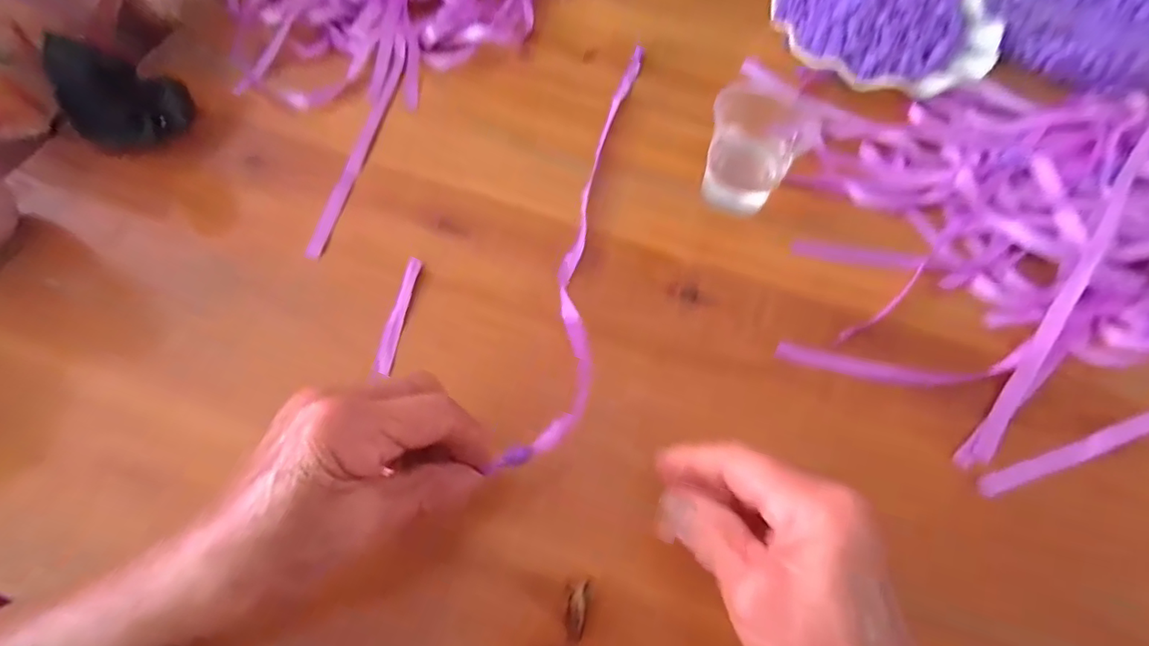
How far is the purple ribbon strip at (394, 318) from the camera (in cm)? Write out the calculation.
Endpoints: (414, 257), (379, 377)
Physical size ≈ 7.5 cm
Size in the image = √((414 - 379)² + (377 - 257)²) = 125 px
Focal length ≈ 530 px
Depth = focal length × physical size / size in the image = 530 × 7.5 / 125 = 31.8 cm
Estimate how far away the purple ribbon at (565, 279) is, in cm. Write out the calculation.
Endpoints: (643, 48), (505, 468)
Physical size ≈ 28.9 cm
Size in the image = √((643 - 505)² + (468 - 48)²) = 442 px
Depth = focal length × physical size / size in the image = 530 × 28.9 / 442 = 34.7 cm
